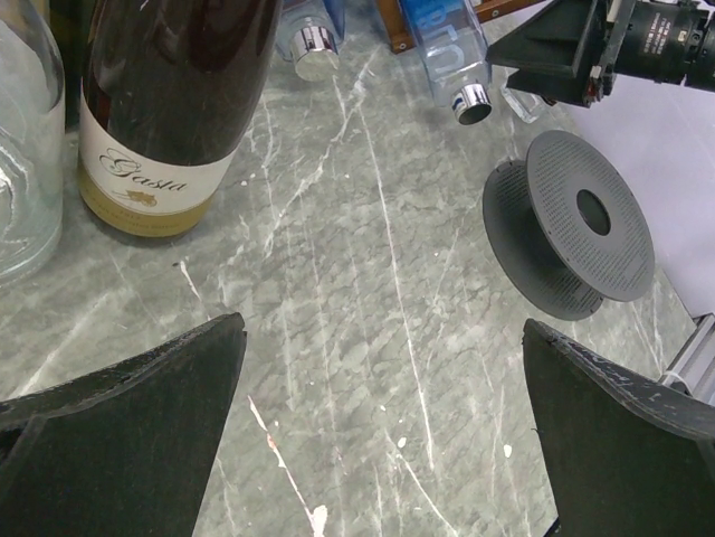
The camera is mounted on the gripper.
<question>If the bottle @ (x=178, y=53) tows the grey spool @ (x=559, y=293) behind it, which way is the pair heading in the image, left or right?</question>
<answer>left</answer>
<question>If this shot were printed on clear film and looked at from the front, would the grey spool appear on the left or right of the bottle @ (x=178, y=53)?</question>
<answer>right</answer>
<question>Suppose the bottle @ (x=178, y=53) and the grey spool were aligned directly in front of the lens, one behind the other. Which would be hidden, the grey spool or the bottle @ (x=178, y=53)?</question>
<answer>the grey spool</answer>
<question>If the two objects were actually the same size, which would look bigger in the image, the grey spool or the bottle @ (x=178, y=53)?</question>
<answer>the bottle</answer>
